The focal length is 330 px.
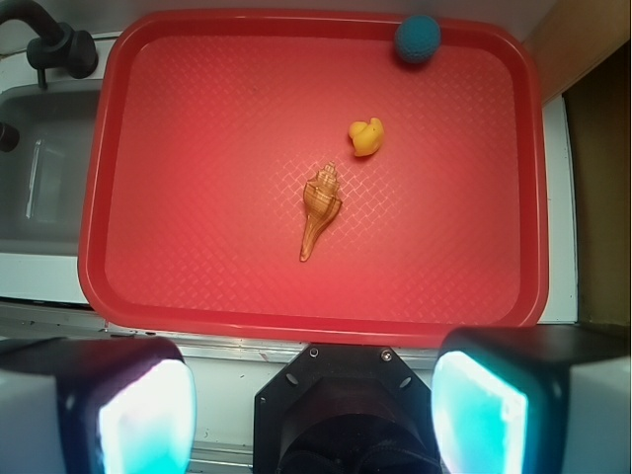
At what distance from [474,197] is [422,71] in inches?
5.30

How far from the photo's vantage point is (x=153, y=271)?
303 millimetres

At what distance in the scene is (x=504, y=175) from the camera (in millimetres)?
302

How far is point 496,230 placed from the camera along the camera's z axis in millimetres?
297

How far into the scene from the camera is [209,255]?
0.991 feet

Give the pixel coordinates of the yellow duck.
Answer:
[365,136]

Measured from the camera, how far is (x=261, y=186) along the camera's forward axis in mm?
307

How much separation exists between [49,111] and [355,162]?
13.54 inches

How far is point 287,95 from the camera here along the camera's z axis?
31.6 cm

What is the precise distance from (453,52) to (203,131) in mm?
264

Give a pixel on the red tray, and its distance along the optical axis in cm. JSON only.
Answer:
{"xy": [198, 297], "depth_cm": 29.9}

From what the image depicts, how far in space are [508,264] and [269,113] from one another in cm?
26.7

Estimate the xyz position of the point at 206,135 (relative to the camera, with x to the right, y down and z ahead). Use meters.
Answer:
(-0.091, -0.103, 0.315)

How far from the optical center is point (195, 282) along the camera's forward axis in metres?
0.300

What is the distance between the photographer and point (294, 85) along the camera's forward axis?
1.040 feet

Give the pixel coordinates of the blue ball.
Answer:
[417, 38]

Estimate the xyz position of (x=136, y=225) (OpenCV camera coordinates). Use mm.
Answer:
(-157, -15, 308)
